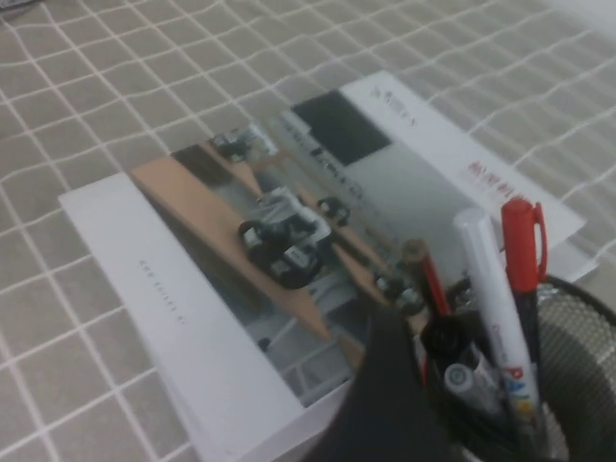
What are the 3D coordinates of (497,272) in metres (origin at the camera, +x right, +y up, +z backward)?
(0.083, -0.015, -0.246)

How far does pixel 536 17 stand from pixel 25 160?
55.1 centimetres

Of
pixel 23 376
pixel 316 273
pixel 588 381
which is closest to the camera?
pixel 588 381

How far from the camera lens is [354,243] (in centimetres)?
38.8

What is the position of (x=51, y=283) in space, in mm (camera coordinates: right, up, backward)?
(-157, -29, -369)

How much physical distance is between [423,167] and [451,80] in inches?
6.40

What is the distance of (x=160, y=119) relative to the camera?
1.617 ft

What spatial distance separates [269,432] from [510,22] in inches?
21.32

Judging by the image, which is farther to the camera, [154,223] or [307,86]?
[307,86]

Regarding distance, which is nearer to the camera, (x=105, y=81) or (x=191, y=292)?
(x=191, y=292)

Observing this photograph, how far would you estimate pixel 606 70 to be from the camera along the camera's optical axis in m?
0.592

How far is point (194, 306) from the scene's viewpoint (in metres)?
0.346

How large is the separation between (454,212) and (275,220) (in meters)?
0.129

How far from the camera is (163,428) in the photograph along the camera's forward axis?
31.1 cm

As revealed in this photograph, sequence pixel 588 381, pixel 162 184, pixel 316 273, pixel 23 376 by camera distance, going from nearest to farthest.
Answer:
pixel 588 381, pixel 23 376, pixel 316 273, pixel 162 184

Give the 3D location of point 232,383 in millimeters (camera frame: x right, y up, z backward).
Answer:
(-37, -80, -318)

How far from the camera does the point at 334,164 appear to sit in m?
0.436

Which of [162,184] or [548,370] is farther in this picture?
[162,184]

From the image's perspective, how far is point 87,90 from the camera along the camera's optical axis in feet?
1.682

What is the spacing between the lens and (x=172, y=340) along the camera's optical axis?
0.331m

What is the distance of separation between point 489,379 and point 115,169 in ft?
1.042

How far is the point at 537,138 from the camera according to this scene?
511 mm

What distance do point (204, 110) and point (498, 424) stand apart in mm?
360
